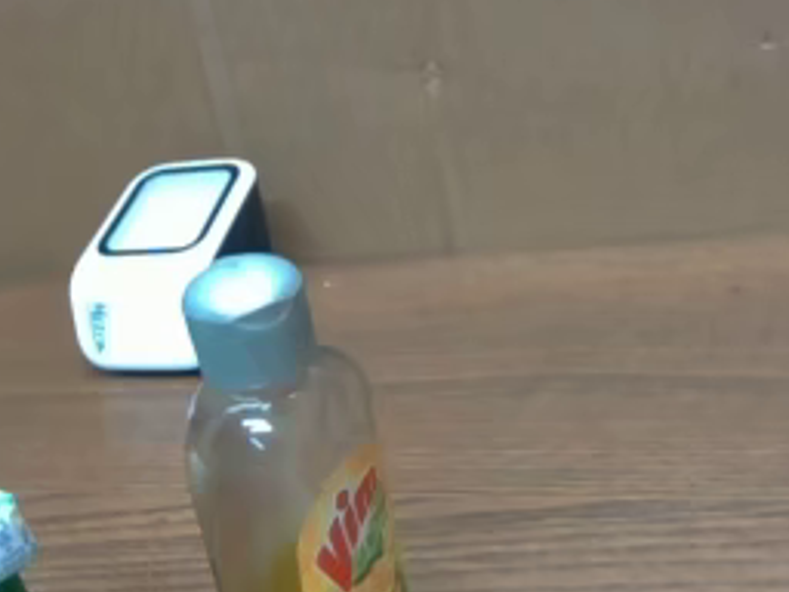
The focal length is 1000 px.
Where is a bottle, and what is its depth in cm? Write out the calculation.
Location: (288, 491)
Opposite edges: (208, 552), (385, 510)
Size in the image = √((385 − 208)² + (552 − 510)²) = 182 px
True size ≈ 4.9 cm
Depth = focal length × true size / size in the image = 1000 × 4.9 / 182 = 26.9 cm
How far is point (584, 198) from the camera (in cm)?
61.3
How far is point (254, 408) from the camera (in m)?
0.251
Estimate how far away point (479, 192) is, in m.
0.631
